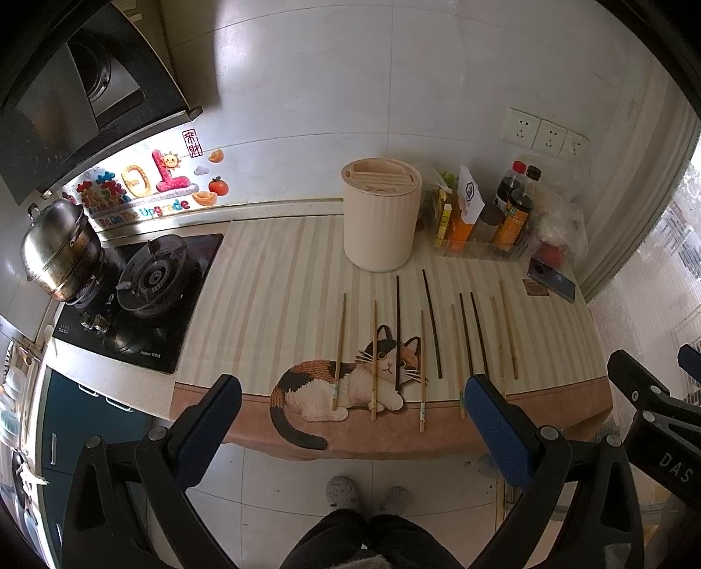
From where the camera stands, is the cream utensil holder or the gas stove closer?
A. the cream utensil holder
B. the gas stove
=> A. the cream utensil holder
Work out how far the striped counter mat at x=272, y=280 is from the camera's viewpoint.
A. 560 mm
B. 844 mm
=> A. 560 mm
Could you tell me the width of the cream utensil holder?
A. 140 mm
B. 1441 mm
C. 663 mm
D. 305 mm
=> A. 140 mm
